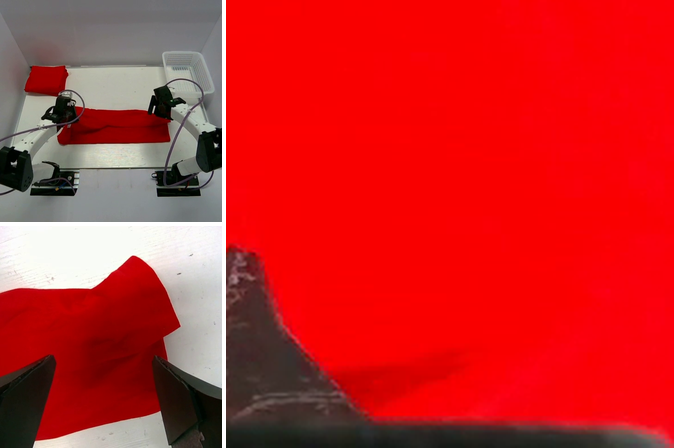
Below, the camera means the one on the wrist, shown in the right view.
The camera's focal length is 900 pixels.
Not the pixel distance, the real one: how far is the spot at (504, 376) from the spot at (463, 333)? [metres] A rough figure will do. Leave out the unit. Answer: 0.02
How far into the scene is the spot at (618, 7), counting from the camera? [metres] A rough figure will do. Leave out the unit. Answer: 0.26
Guess how far the spot at (463, 333) is from the lens. [metres] A rough figure will do. Leave out the unit. Answer: 0.25
how far away is the spot at (475, 119) from the camera in this shot
[metres] A rough figure will do. Leave out the unit. Answer: 0.24
Please tell me the depth of the spot at (504, 376) as seen from the camera. [metres] A rough figure will do. Leave out the unit. Answer: 0.26
How far does the spot at (475, 119) sit from the spot at (618, 7)? [metres] A rough figure will do. Leave out the unit. Answer: 0.05
